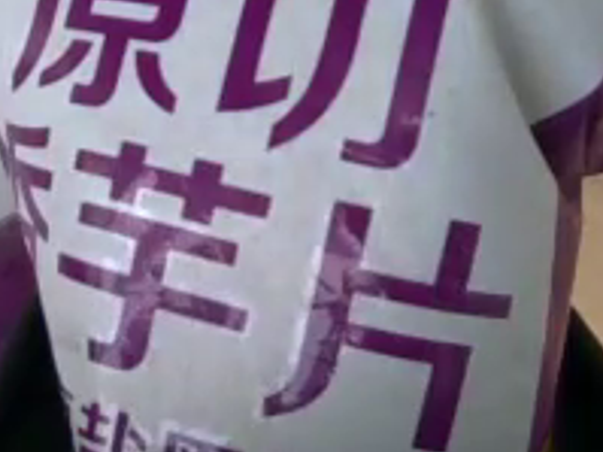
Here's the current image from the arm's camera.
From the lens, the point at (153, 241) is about 7.2 cm away.
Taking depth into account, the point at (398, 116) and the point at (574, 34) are 1.4 cm apart.
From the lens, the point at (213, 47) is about 7.1 cm away.
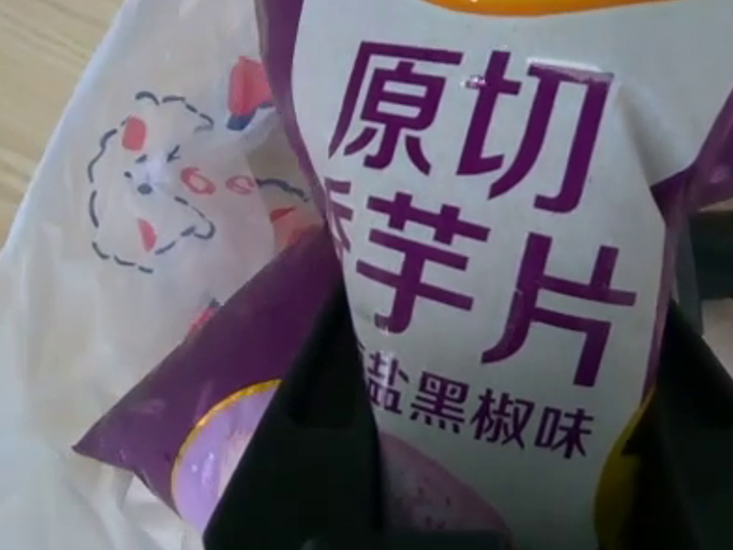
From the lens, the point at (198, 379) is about 12.3 cm away.
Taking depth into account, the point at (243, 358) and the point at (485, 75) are 7.3 cm apart.
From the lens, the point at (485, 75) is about 6.6 cm away.
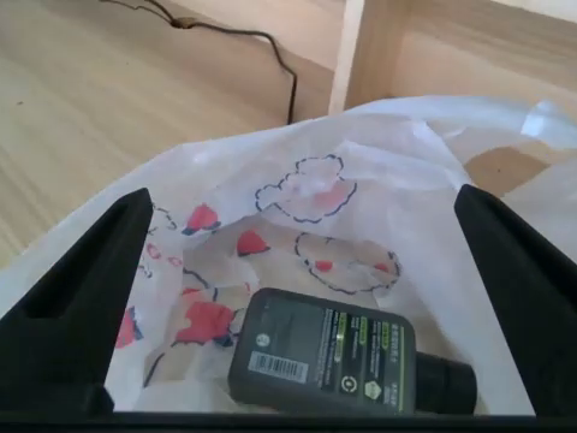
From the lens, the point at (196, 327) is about 25.2 cm away.
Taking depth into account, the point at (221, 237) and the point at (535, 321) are 22.7 cm apart.
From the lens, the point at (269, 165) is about 28.4 cm away.
